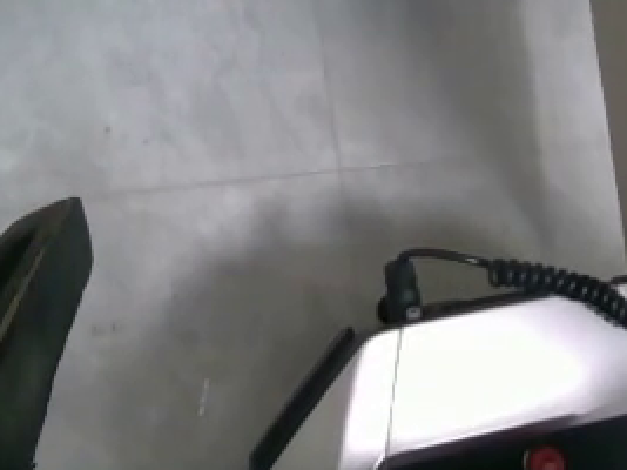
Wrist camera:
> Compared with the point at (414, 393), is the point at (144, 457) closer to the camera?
No.
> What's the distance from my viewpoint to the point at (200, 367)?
76 centimetres.
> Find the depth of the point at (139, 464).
74 centimetres.
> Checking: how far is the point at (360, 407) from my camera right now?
53 centimetres.
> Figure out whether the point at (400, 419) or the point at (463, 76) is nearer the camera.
The point at (400, 419).
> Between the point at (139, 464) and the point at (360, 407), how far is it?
31 centimetres.
